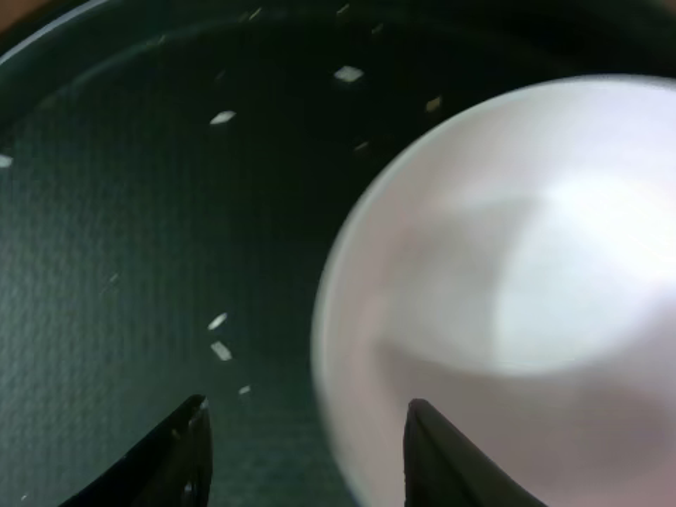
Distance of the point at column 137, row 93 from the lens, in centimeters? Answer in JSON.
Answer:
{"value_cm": 16.3}
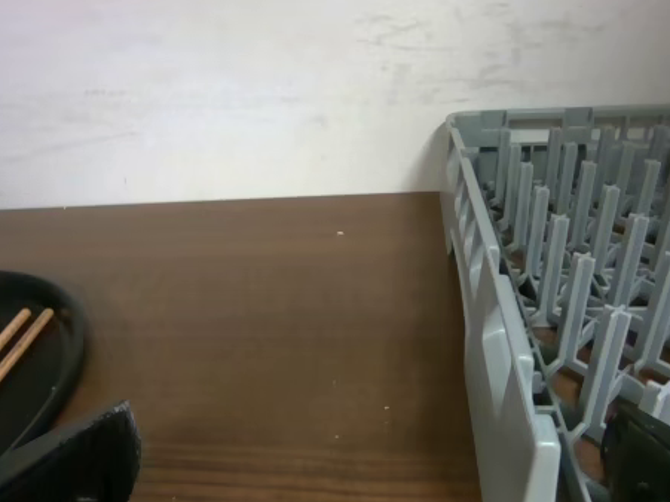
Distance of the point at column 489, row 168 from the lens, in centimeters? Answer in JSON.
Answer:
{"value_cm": 51.9}
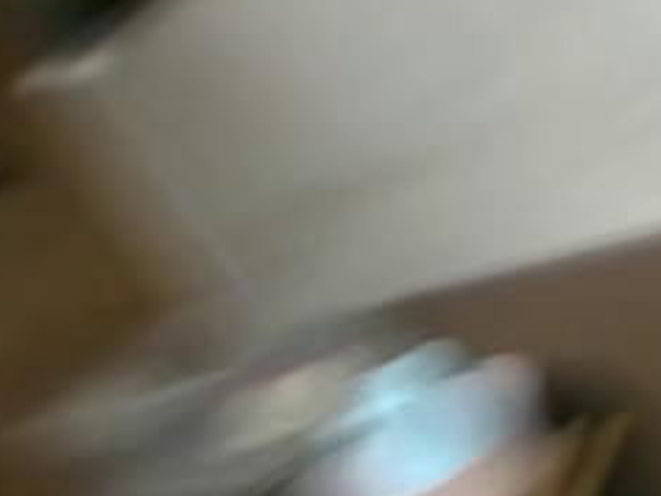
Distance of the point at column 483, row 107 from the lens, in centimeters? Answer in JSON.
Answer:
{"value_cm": 77.5}
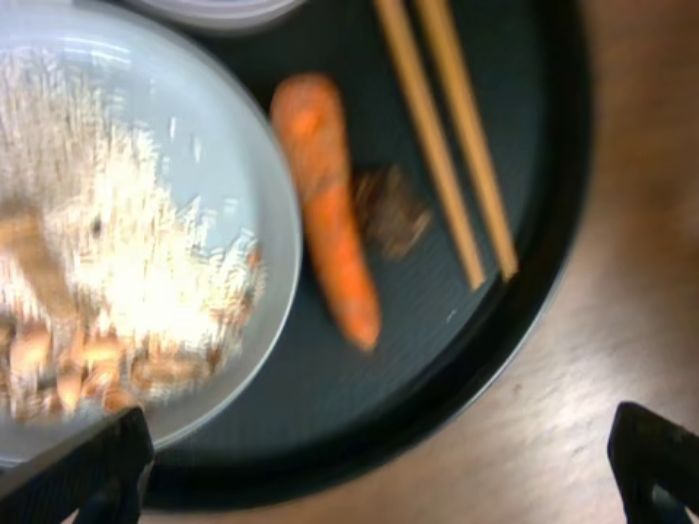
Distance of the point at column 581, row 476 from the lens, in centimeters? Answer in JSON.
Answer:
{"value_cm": 28.0}
